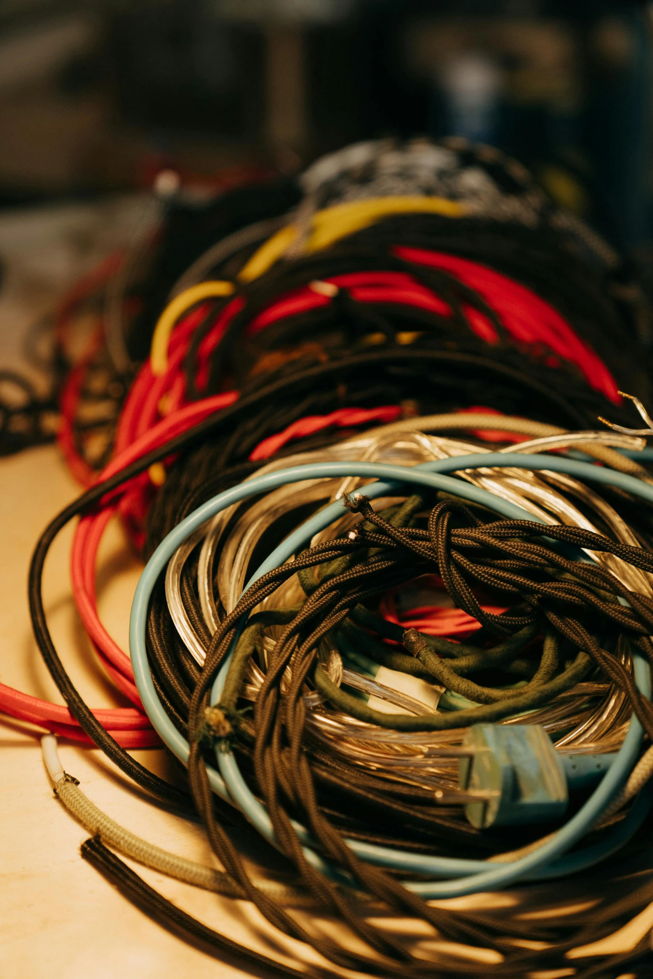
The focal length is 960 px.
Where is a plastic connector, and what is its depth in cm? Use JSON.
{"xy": [522, 775], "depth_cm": 36.1}
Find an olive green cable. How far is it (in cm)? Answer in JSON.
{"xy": [455, 715], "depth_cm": 39.5}
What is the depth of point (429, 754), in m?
0.389
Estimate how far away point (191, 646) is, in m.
0.420
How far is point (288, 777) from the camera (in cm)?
37.4
